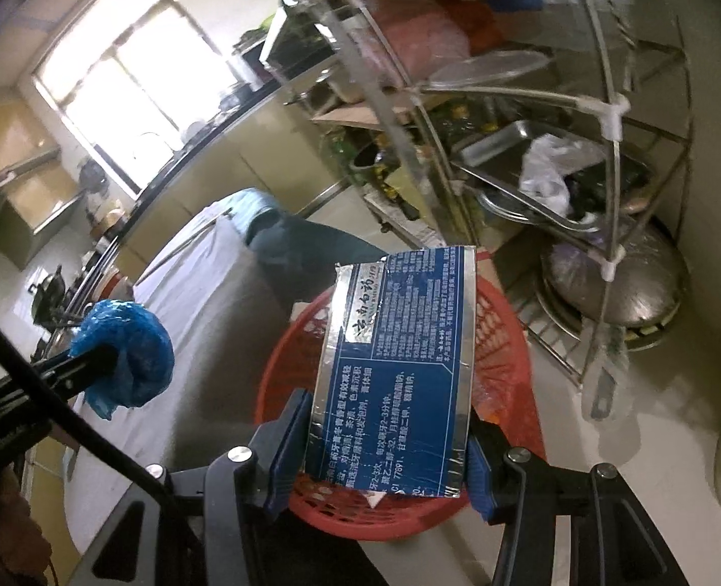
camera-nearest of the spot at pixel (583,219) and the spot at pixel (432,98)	the spot at pixel (583,219)
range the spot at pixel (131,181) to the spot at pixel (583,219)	260.0 centimeters
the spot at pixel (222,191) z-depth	154.1 centimeters
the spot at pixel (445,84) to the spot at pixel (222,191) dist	152.5 centimeters
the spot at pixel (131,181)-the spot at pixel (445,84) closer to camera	the spot at pixel (445,84)
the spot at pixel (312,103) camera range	85.0 centimeters
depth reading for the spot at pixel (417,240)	88.2 centimeters
